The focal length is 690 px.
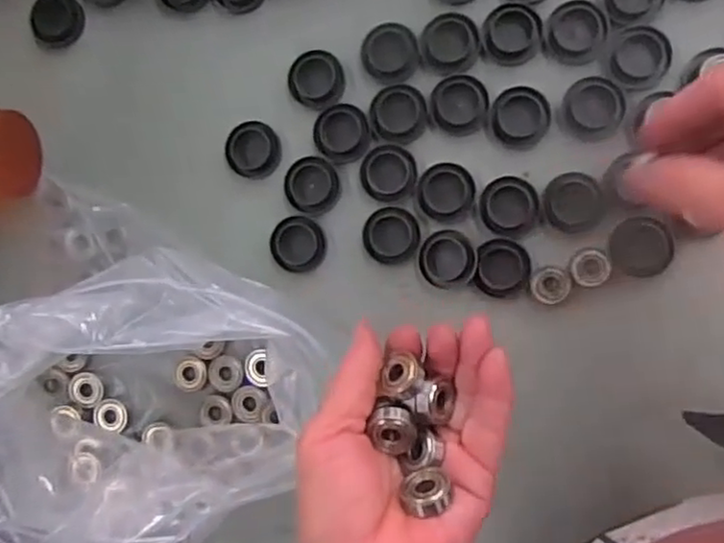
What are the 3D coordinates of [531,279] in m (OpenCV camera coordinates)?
(0.091, 0.004, 0.370)

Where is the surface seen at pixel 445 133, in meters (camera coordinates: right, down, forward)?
(0.047, -0.077, 0.386)

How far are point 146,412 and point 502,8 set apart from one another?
31.3 centimetres

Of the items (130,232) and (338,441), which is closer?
(338,441)

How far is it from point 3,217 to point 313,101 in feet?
0.637

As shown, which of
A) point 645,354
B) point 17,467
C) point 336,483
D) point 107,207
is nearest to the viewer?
point 336,483

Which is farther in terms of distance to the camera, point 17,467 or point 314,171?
point 314,171

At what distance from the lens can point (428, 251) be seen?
38.0cm

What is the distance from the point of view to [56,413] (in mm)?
404

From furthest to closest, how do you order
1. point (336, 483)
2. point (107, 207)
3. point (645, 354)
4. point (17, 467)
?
1. point (107, 207)
2. point (645, 354)
3. point (17, 467)
4. point (336, 483)

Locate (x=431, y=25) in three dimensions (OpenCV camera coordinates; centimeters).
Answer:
(3.8, -13.6, 37.9)

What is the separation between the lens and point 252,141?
40.1 cm

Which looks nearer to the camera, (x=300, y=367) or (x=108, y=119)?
(x=300, y=367)

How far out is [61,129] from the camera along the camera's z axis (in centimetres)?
41.3

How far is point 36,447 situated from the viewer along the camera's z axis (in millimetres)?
343

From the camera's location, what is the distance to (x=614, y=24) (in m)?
0.366

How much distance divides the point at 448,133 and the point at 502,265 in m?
0.080

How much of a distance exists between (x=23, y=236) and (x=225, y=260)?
11.8 cm

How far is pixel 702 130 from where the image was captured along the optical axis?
0.846 feet

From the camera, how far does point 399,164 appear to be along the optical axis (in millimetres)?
384

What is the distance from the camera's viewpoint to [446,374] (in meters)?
0.300

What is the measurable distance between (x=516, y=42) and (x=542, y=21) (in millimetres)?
17

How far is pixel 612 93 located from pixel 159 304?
0.840 ft
